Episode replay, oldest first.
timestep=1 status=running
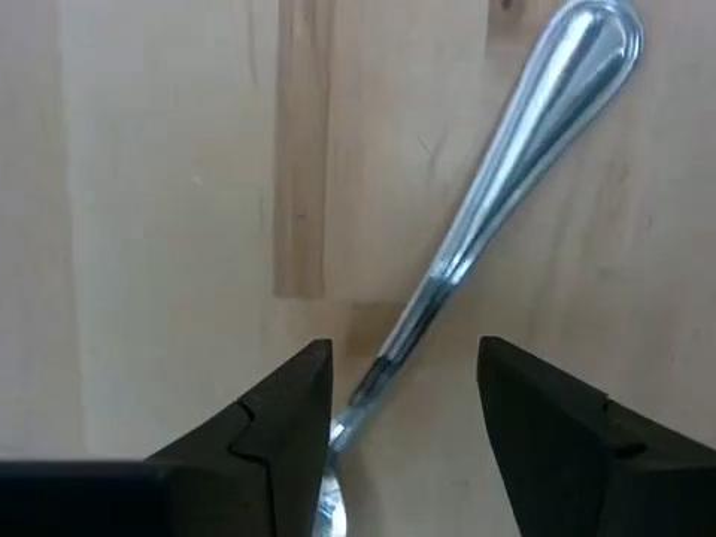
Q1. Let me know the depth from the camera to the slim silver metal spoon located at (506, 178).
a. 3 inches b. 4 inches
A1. b.

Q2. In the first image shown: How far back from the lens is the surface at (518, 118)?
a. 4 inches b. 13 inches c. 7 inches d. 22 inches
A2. a.

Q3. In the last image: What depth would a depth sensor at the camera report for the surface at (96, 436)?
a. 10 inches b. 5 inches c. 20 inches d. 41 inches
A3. b.

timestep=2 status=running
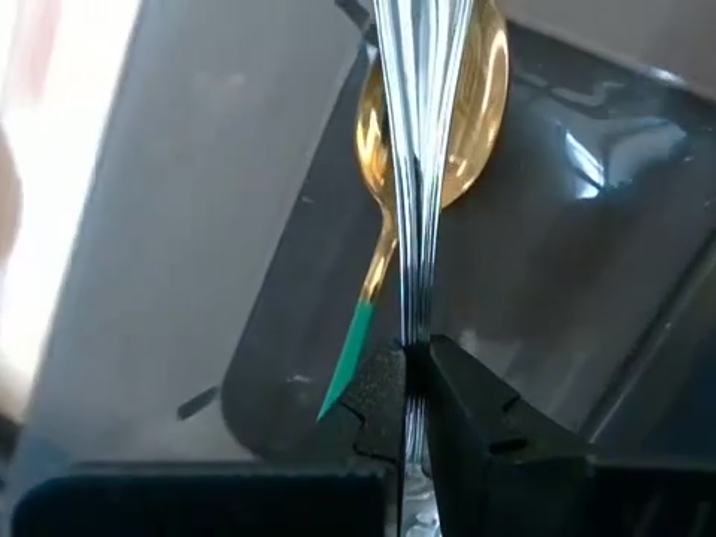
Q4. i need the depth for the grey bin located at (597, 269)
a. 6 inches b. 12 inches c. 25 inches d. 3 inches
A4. a.

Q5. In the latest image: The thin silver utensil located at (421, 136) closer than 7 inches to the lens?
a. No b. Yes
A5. b.

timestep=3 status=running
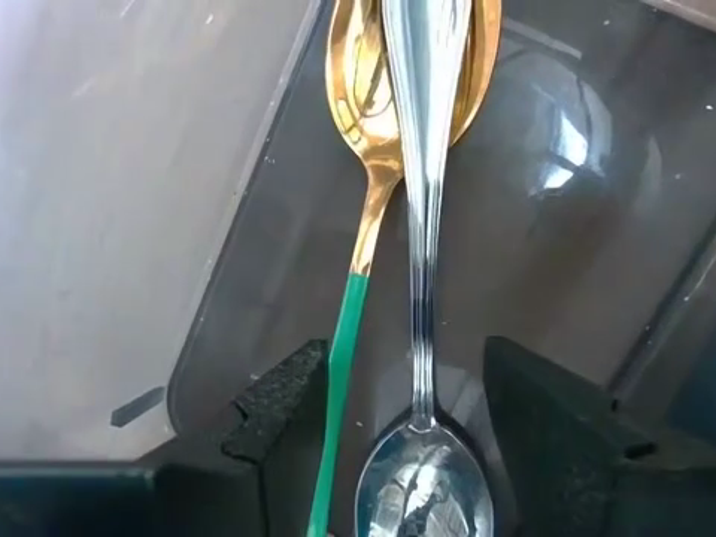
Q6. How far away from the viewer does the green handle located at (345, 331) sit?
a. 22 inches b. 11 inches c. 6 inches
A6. c.

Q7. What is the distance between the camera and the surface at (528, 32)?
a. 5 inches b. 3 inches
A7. a.

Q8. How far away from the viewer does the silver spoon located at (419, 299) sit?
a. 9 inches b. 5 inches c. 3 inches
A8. b.

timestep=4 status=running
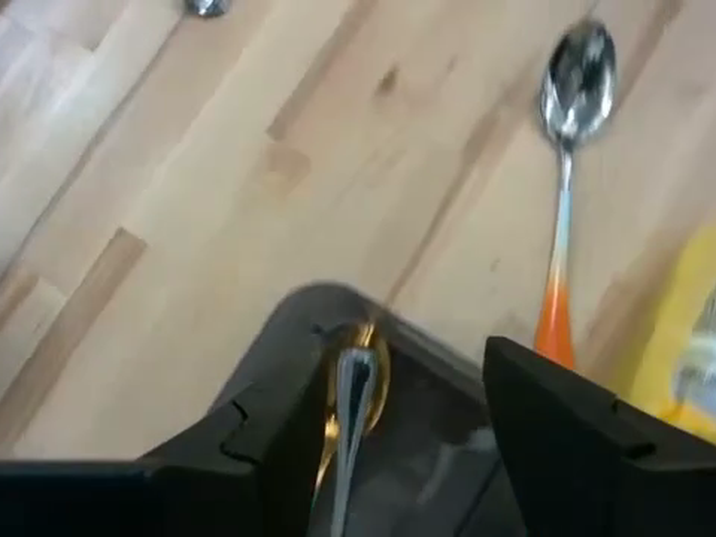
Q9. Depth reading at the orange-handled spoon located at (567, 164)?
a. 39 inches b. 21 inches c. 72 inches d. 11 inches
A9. d.

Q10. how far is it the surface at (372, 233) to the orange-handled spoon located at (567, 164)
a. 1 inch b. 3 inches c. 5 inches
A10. c.

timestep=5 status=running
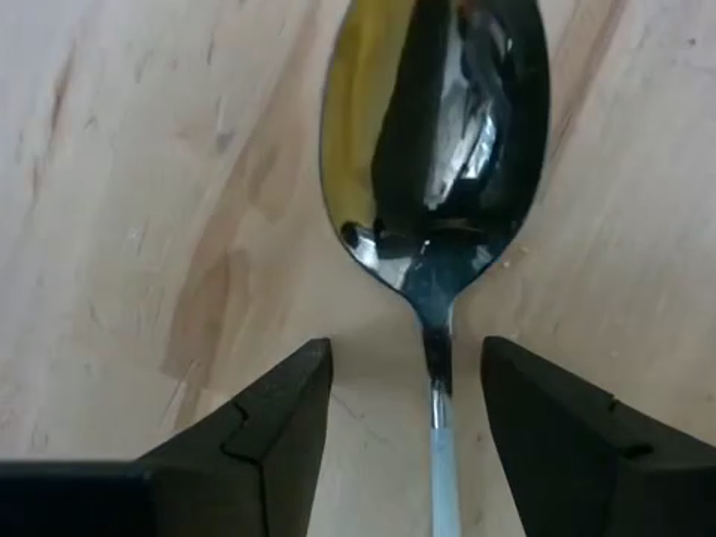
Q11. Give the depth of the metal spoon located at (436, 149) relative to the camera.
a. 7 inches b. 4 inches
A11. b.

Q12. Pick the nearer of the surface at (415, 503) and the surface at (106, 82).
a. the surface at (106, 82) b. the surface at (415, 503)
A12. a.

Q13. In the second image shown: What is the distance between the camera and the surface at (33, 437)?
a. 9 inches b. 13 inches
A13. a.

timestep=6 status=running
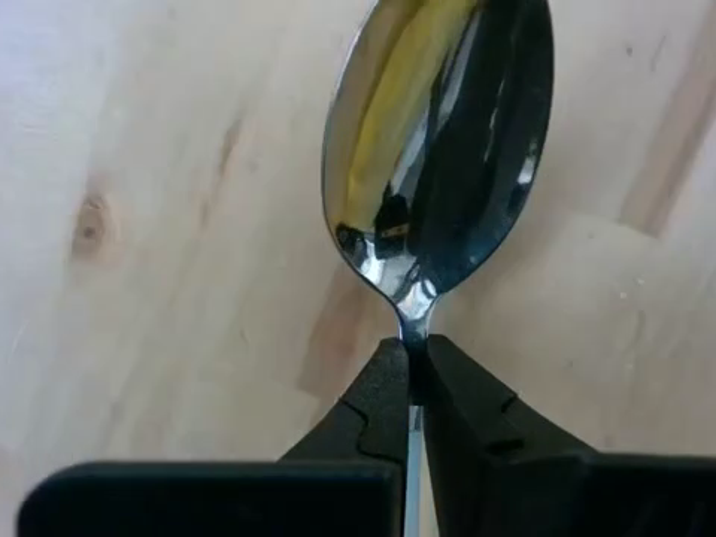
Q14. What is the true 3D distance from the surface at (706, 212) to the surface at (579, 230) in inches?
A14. 1 inch

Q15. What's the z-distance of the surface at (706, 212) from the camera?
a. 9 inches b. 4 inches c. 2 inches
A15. b.

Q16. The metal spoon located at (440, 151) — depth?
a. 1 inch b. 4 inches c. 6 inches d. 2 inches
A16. b.

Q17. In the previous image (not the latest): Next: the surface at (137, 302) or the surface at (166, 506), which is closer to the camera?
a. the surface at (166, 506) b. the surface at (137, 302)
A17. a.

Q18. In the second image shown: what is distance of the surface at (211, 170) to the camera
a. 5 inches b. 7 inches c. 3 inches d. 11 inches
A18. b.

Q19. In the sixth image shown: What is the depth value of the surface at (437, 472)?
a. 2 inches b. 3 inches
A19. b.

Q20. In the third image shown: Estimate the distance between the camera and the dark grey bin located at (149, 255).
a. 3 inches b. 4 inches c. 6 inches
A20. c.

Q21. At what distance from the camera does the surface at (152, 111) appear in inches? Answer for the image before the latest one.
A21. 4 inches

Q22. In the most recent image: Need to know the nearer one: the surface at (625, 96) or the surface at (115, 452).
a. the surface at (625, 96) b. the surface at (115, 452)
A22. a.

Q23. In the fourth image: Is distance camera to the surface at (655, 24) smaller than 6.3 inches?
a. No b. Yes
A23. a.

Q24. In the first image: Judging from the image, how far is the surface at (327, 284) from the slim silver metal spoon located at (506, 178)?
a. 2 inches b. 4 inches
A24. a.

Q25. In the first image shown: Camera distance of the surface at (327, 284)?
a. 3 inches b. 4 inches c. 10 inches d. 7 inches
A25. b.

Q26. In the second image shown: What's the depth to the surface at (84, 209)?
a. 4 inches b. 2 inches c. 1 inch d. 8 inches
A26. d.

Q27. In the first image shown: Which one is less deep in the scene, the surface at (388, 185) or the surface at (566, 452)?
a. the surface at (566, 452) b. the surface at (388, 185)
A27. a.

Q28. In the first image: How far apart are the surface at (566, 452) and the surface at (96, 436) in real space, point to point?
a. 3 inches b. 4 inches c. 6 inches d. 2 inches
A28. b.

